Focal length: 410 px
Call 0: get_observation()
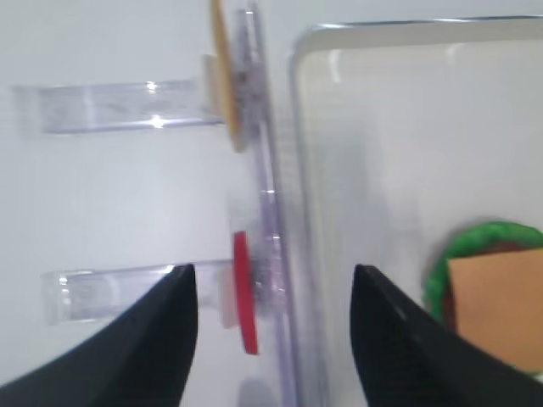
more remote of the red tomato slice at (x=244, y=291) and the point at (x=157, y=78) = The point at (x=157, y=78).
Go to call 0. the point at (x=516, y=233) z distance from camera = 29.8 centimetres.
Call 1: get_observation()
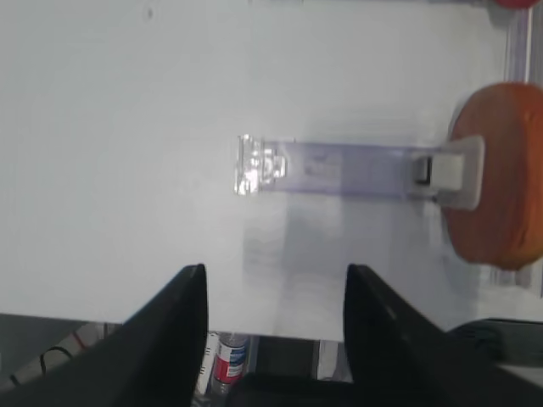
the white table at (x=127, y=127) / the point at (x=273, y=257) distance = 12.5 centimetres.
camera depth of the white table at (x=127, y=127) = 26.8 centimetres.
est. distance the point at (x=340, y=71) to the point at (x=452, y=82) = 7.0 centimetres.
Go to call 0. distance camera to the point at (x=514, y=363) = 28.7 centimetres.
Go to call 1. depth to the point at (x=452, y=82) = 26.0 centimetres.
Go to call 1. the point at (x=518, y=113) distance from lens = 17.4 centimetres.
